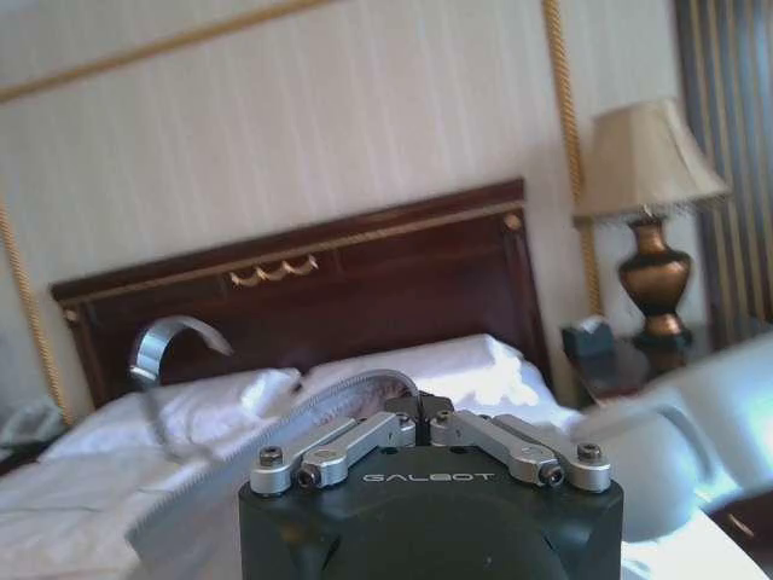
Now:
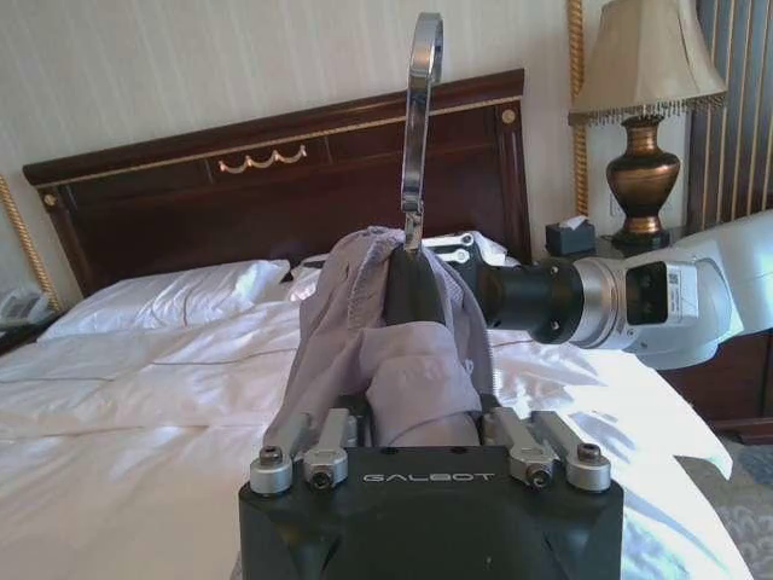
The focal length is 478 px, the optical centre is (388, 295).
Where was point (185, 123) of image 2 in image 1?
[201, 239]
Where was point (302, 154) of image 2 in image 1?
[313, 265]
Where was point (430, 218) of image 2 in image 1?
[442, 323]
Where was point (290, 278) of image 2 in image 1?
[299, 388]
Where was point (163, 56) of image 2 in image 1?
[184, 180]
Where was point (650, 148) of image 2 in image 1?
[659, 246]
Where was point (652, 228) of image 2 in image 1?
[673, 327]
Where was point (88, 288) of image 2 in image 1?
[100, 401]
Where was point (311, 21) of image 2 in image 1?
[320, 144]
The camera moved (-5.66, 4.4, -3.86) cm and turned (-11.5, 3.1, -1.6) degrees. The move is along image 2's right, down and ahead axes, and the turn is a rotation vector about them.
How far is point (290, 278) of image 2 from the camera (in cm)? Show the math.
In image 1: (299, 388)
Lens distortion: small
Corrected for the turn = (299, 388) rotated by (11.5, -3.1, 1.6) degrees = (273, 289)
Shift in x = 273 - 290 = -17 px
Pixels from centre = 273 - 388 = -115 px
Depth = (focal length · move right - pixels from centre · move ahead) / shift = (478 · (-5.66) - (-115) · (-3.86)) / (-17) = (-2705.48 - 443.9) / (-17) = -3149.38 / (-17) = 185.3 cm
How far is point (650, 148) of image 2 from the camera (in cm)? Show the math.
In image 1: (659, 246)
Lens distortion: small
Corrected for the turn = (659, 246) rotated by (11.5, -3.1, 1.6) degrees = (638, 156)
Shift in x = 638 - 650 = -12 px
Pixels from centre = 638 - 388 = 250 px
Depth = (focal length · move right - pixels from centre · move ahead) / shift = (478 · (-5.66) - 250 · (-3.86)) / (-12) = (-2705.48 - (-965)) / (-12) = -1740.48 / (-12) = 145.0 cm
